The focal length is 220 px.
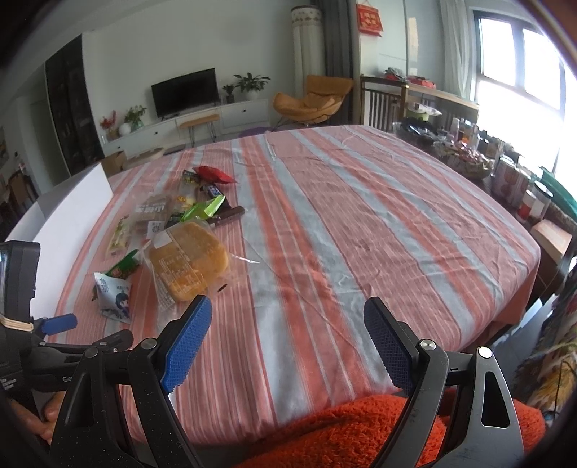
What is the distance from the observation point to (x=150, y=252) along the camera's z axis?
20.3 centimetres

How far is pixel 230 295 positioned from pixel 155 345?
0.156m

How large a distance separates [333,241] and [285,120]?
2.342m

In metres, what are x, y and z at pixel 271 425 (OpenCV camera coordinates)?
(-0.011, 0.142, 0.124)

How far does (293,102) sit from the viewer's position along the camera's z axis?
6.558 feet

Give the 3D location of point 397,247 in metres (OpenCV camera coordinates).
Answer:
(0.142, 0.011, 0.256)

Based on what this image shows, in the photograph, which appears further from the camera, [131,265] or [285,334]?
[131,265]

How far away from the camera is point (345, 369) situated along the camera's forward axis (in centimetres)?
15.6

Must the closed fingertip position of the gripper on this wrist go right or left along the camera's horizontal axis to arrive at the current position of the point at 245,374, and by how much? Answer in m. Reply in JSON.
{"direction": "left", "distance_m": 0.035}

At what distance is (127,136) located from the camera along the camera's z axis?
86.52 inches

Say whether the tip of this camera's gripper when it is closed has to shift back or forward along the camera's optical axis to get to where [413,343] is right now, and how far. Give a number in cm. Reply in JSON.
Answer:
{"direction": "back", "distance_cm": 6.0}

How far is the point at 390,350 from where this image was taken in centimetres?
7.8

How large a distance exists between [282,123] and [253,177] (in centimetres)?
208.5

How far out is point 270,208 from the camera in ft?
1.102

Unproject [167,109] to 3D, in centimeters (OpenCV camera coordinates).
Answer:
(-156.4, -170.3, 228.2)

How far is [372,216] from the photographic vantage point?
306 mm

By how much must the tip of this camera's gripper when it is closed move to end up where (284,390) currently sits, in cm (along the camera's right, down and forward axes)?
(-0.2, 8.5, 1.8)

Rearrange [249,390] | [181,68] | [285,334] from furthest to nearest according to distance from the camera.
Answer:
[181,68]
[285,334]
[249,390]

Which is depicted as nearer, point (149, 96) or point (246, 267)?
point (246, 267)

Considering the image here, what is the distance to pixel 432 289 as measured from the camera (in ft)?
0.665

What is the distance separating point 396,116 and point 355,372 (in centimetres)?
218.5

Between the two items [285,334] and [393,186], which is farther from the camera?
[393,186]

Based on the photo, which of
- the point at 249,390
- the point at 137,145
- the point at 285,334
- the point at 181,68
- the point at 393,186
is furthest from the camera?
the point at 137,145

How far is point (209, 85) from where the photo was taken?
2.256m

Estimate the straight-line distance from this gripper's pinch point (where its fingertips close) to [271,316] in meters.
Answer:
0.083

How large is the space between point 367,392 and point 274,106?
2291 mm

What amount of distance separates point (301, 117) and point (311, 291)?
198.9cm
